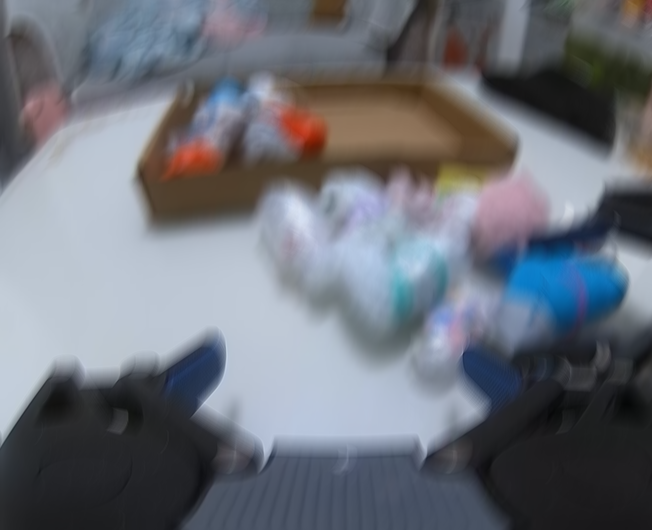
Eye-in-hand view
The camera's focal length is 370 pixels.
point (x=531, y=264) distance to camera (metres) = 0.193
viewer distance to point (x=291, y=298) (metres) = 0.233
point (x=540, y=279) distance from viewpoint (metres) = 0.183
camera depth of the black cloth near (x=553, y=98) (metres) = 0.461
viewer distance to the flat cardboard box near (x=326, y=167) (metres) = 0.282
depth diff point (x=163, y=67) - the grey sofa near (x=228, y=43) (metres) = -0.167
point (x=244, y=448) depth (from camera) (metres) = 0.063
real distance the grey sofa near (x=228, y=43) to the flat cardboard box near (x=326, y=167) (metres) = 1.298
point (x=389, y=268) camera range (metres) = 0.189
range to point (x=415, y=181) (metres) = 0.302
